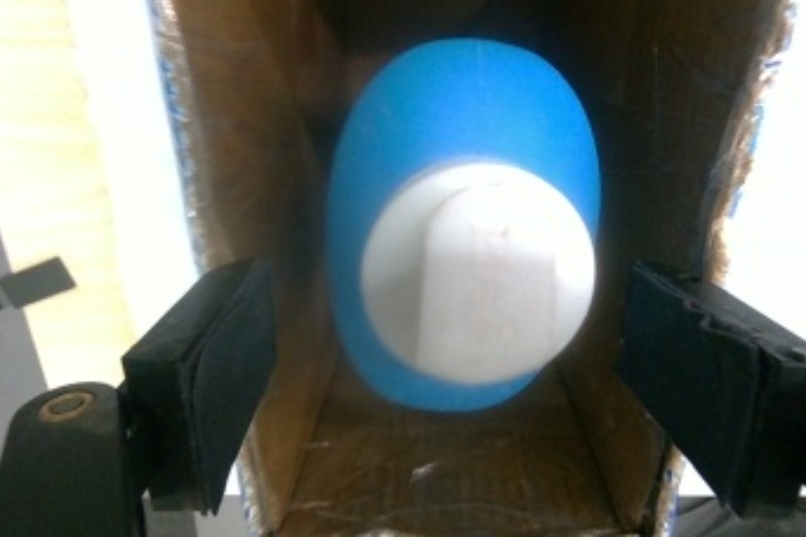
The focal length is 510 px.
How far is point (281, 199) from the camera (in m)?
0.136
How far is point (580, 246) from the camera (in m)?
0.065
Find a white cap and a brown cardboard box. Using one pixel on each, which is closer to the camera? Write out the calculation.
White cap: at (479, 257), depth ≈ 6.2 cm
Brown cardboard box: at (550, 465), depth ≈ 14.6 cm
Compare the depths: 6.2 < 14.6
Answer: white cap
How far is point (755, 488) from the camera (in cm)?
6.6
